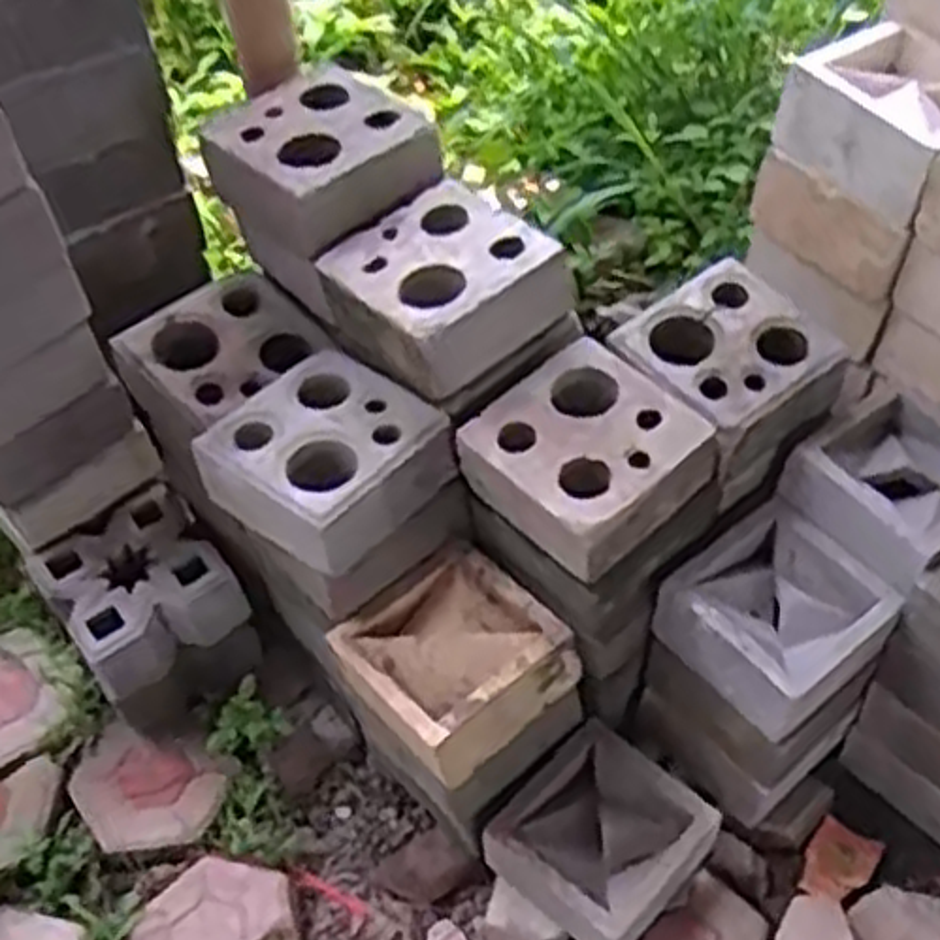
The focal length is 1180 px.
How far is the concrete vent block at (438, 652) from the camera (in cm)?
132.8
